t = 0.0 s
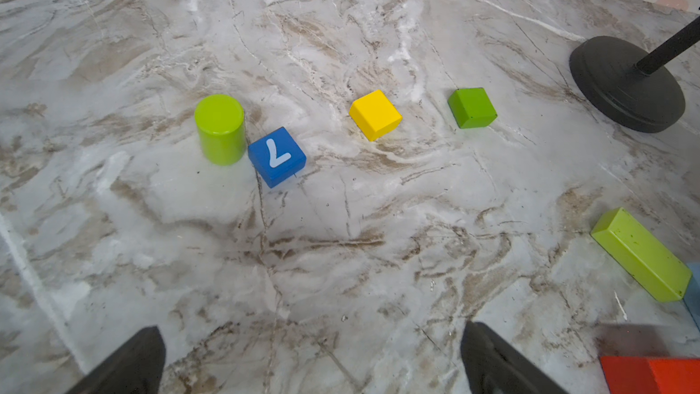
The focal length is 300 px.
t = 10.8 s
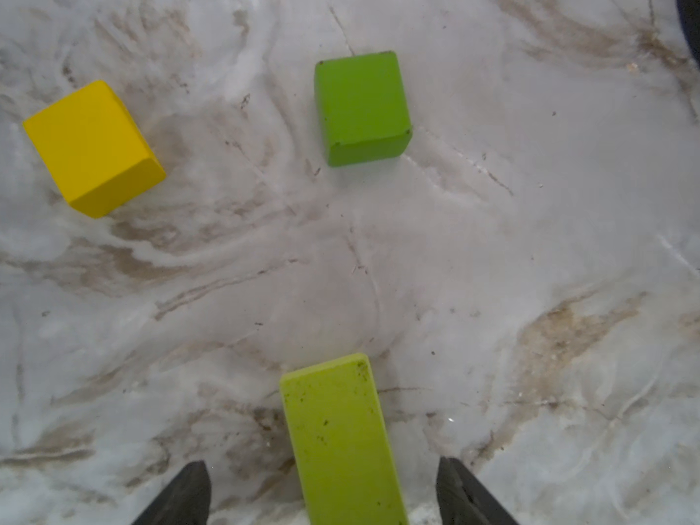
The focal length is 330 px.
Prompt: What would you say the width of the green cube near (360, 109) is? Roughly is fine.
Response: 31 mm

